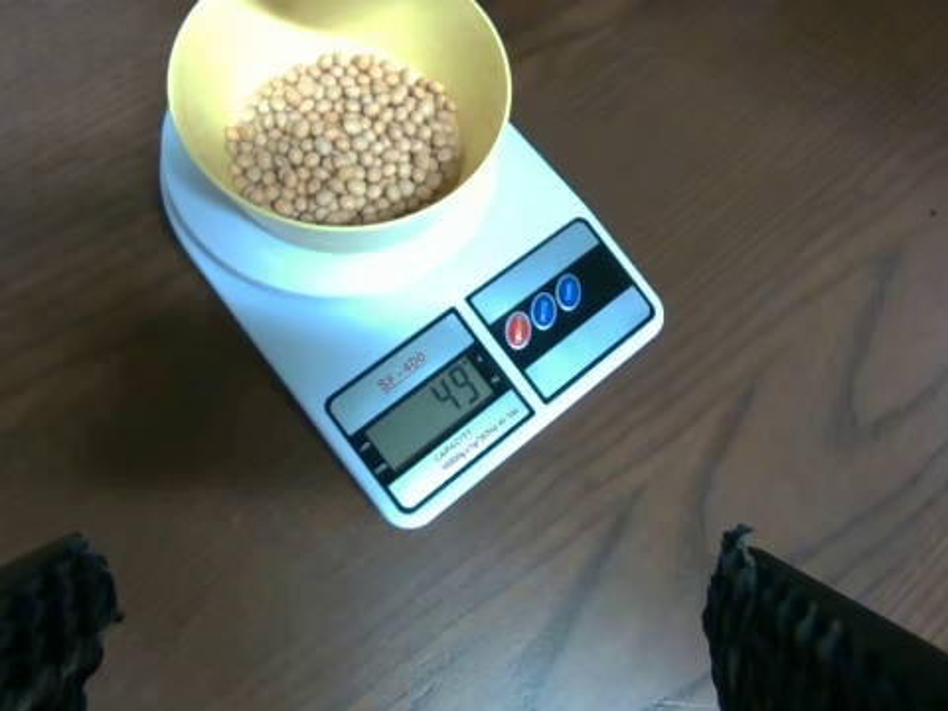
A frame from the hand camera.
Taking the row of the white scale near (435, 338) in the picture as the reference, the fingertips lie below it.
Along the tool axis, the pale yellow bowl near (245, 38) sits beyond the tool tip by 20 centimetres.
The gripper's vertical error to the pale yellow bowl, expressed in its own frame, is 7 centimetres up.
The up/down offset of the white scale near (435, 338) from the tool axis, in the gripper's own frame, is 4 centimetres down.
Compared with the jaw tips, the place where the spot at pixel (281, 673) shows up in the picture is lower.
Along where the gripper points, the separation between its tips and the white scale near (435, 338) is 17 centimetres.
